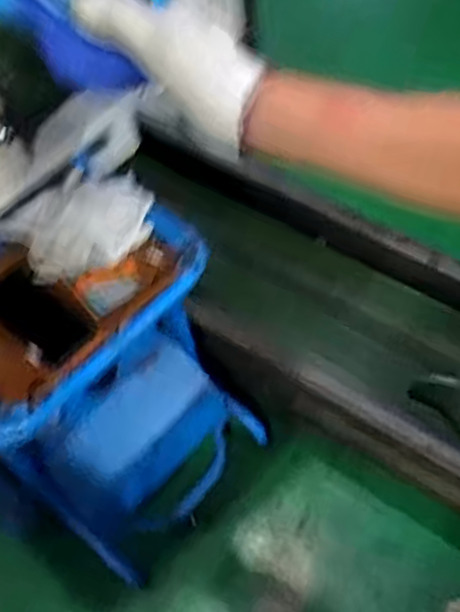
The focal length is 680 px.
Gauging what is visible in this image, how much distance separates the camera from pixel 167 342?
1.289m

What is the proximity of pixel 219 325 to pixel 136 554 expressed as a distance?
44.9cm

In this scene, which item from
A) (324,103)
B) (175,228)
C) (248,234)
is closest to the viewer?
(324,103)

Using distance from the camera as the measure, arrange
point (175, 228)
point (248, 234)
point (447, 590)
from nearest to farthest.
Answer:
point (175, 228) → point (447, 590) → point (248, 234)

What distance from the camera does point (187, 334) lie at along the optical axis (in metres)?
1.310

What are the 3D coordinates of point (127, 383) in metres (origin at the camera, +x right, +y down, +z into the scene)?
(-0.185, 0.141, 1.240)

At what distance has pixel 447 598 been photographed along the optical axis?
124.2 centimetres

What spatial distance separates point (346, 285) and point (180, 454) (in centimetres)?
50.9

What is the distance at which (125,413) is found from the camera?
4.052 ft

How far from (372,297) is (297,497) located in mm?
451

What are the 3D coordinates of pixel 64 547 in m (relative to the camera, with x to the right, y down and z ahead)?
(-0.320, 0.471, 1.326)

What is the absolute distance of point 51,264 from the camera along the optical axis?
958 mm

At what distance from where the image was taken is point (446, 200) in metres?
0.462

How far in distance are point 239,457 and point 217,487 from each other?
0.250 feet

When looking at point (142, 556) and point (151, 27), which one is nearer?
point (151, 27)

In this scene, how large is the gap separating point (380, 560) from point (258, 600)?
0.814 ft

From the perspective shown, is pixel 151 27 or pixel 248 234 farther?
pixel 248 234

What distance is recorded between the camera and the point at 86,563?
4.309 ft

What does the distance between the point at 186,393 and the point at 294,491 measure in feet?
1.034

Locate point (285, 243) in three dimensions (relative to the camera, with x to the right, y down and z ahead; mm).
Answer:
(125, -140, 1519)

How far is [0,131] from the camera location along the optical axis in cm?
62.3

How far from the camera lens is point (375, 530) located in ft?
4.344

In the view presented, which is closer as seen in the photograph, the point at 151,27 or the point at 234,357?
the point at 151,27
